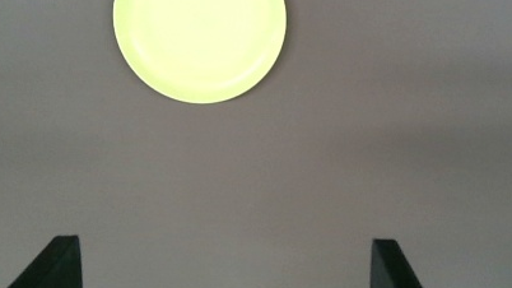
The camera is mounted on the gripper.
What distance lies between the yellow plate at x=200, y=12 and the tips of the gripper? Measure in metres. Round it.
Answer:
Close to 0.40 m.
